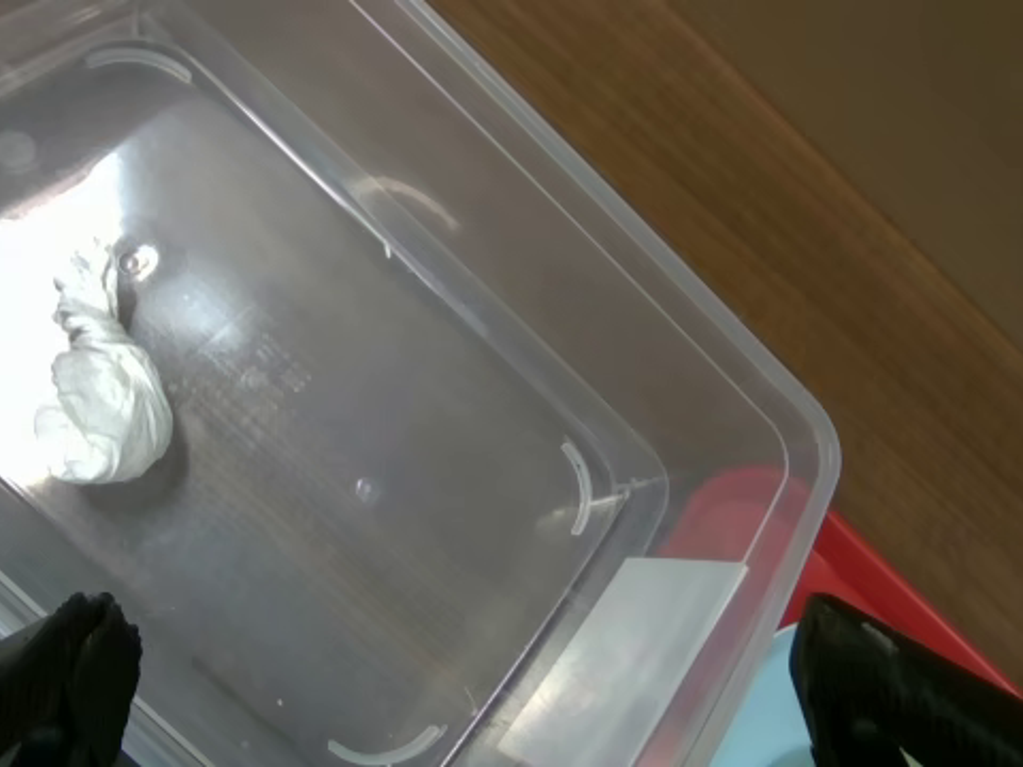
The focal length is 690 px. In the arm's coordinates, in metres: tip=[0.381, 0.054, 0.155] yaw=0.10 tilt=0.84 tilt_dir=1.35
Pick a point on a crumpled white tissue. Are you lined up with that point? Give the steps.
Crumpled white tissue: at (105, 405)
Spot straight below the gripper: (305, 622)
Offset right in the image ≈ -0.068 m
Offset up in the image ≈ 0.061 m
Image right, in the arm's axes = (cos(yaw), sin(yaw)) = (cos(0.10), sin(0.10)) = (0.995, 0.100)
Image up, in the arm's axes = (-sin(yaw), cos(yaw)) = (-0.100, 0.995)
Move = offset right · image right + offset up · image up = -0.068 · (0.995, 0.100) + 0.061 · (-0.100, 0.995) = (-0.074, 0.054) m
New position = tip + move = (0.381, 0.054) + (-0.074, 0.054) = (0.307, 0.108) m
Length of the move = √((-0.074)² + 0.054²) = 0.092 m
Lined up (within 0.02 m)? 0.092 ≥ 0.02, so no
